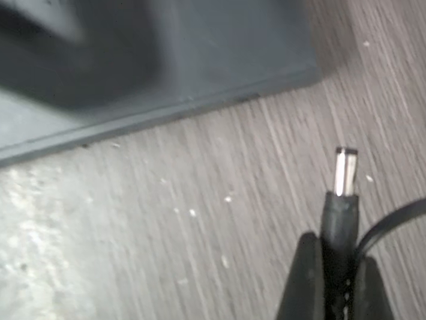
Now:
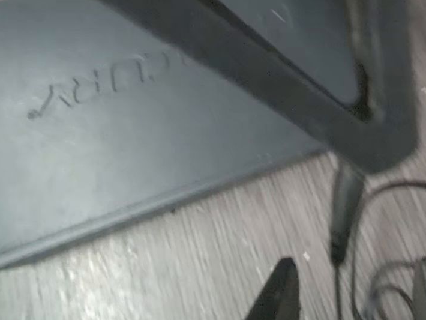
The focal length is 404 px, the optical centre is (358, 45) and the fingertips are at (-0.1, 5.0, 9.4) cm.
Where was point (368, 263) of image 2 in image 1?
[291, 211]
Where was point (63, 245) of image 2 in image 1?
out of view
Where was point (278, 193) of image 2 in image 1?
[202, 135]
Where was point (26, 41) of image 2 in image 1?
out of view
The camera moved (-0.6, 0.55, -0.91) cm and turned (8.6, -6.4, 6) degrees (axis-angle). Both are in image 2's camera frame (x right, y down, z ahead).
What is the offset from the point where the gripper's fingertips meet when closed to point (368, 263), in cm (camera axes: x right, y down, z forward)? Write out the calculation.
In image 1: (291, 211)
Lens distortion: small, but non-square pixels can throw off triangulation
Depth by eye ≈ 16.4 cm
Right of the camera ≈ 0.4 cm
Down from the camera ≈ 8.3 cm
Offset = (right, down, depth) - fingertips = (0.4, 8.3, 16.4) - (-0.1, 5.0, 9.4) = (0.5, 3.3, 7.0) cm
Is that point where the fingertips would close? no
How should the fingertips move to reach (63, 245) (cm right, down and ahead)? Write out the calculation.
In image 1: out of view, so can't triangulate
Depth by eye ≈ 15.2 cm
Right of the camera ≈ -11.1 cm
Down from the camera ≈ 7.1 cm
Offset = (right, down, depth) - fingertips = (-11.1, 7.1, 15.2) - (-0.1, 5.0, 9.4) = (-11.0, 2.1, 5.8) cm
Is that point where the fingertips would close? no
